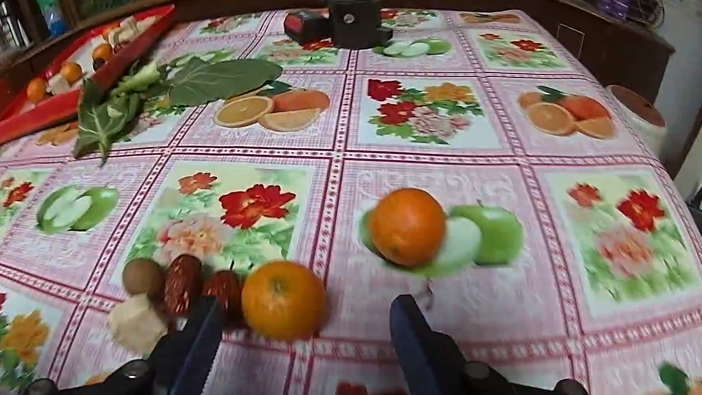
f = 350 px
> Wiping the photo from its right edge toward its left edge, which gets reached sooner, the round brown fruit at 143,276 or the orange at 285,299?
The orange
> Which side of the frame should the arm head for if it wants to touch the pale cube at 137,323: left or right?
Left
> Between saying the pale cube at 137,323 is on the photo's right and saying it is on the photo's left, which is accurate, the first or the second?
The second
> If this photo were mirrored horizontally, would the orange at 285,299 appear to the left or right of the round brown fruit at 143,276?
Left
